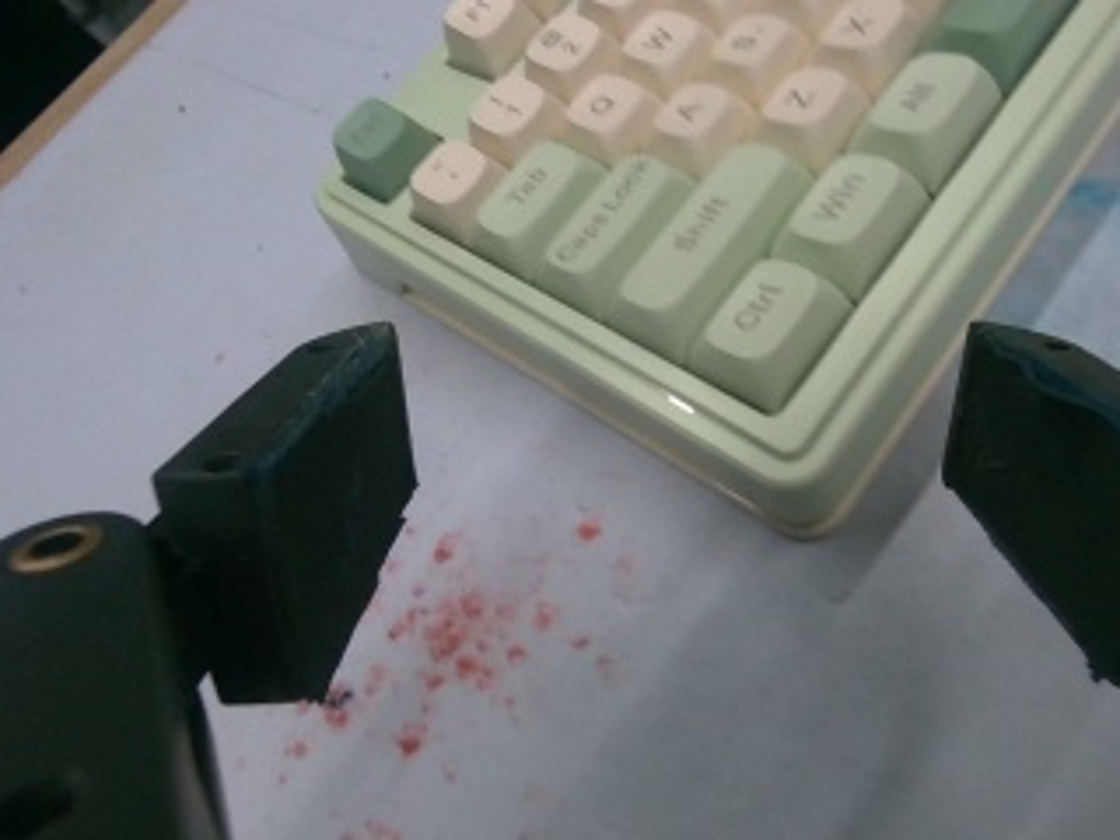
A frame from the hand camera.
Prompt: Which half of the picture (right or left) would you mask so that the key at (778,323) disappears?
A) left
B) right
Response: B)

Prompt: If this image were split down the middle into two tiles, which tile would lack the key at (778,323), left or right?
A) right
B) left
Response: B)

